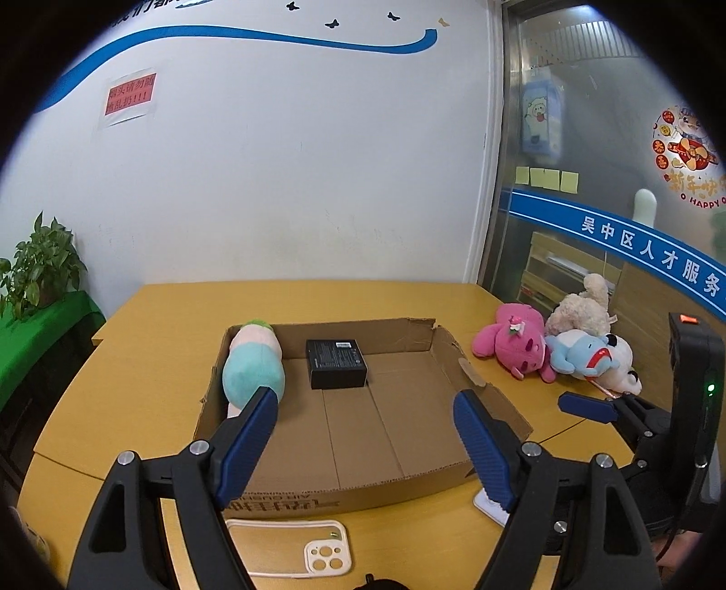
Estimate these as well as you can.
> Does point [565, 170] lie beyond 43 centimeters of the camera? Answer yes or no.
yes
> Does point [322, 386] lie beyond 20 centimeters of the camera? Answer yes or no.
yes
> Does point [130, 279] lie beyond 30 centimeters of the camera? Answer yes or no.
yes
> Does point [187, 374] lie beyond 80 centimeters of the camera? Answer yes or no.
no
